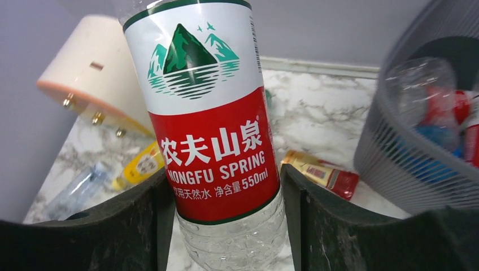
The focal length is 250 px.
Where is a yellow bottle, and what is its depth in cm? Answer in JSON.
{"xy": [147, 163], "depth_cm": 55.3}
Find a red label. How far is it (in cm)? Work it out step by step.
Location: (215, 143)
Edges: (208, 110), (234, 219)
Apparent size = sqrt((234 - 208)**2 + (219 - 110)**2) = 112 px
Physical size ~ 4.9 cm
Depth = focal length * physical size / apparent size = 250 * 4.9 / 112 = 10.9 cm
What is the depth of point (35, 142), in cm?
68.0
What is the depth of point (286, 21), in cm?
52.3
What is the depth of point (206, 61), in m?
0.093
